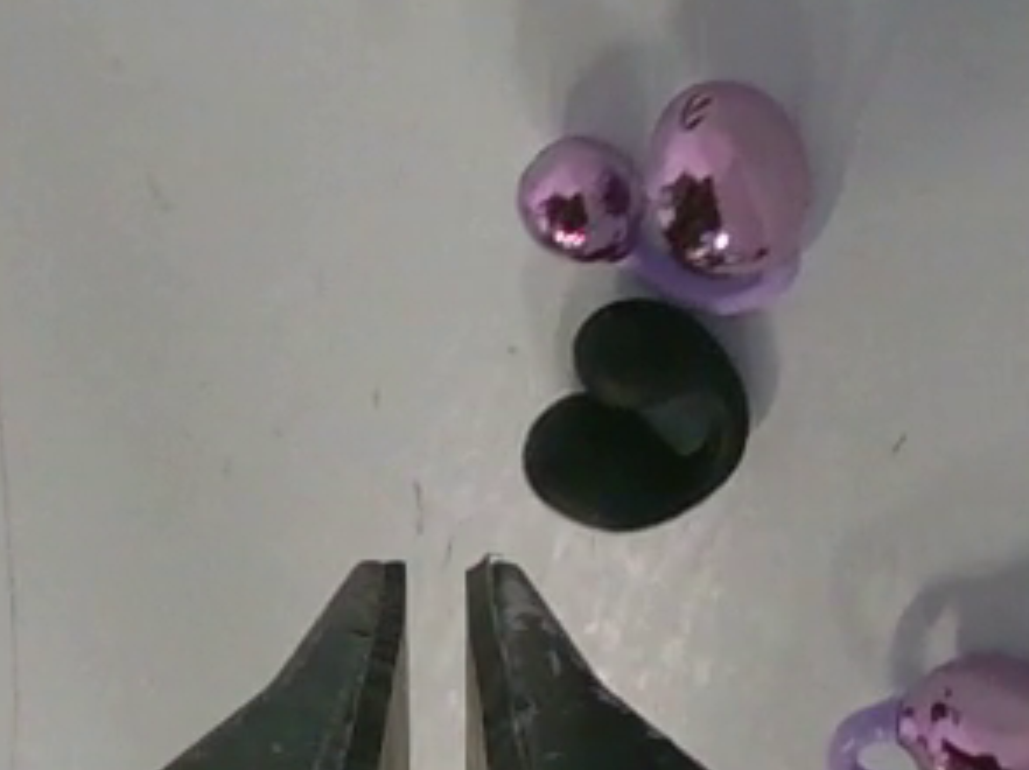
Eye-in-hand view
**Is the black earbud at pixel column 631, row 446 more than 4 cm wide, edge to edge? Return a boolean.**
false

**How far into the scene is the black earbud at pixel column 631, row 446, counting from the camera? Reply in plain English.**
The black earbud at pixel column 631, row 446 has a depth from the camera of 16.6 cm.

